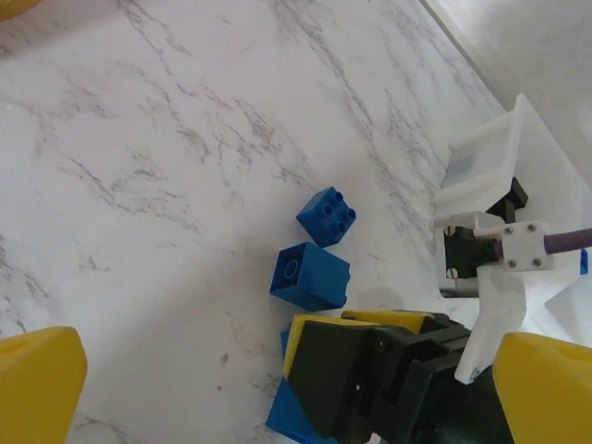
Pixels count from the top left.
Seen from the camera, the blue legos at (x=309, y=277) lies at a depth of 9.9 inches.
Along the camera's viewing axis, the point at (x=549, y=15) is 19.2 inches out.
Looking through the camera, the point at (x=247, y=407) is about 9.5 inches away.
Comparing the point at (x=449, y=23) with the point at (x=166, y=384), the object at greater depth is the point at (x=449, y=23).
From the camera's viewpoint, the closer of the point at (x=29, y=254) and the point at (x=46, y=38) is the point at (x=29, y=254).
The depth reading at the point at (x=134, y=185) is 9.2 inches.
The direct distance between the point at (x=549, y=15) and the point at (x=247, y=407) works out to 21.4 inches.
